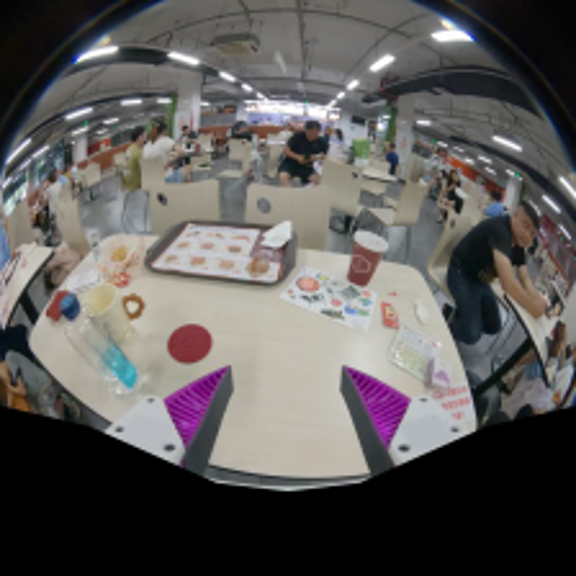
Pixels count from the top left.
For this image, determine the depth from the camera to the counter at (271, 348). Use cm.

40.8 cm

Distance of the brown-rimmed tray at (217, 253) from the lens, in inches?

24.0 in

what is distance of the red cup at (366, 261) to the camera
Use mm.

518 mm

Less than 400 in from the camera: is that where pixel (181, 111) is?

yes

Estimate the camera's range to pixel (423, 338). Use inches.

17.8 in

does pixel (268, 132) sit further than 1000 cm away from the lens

no

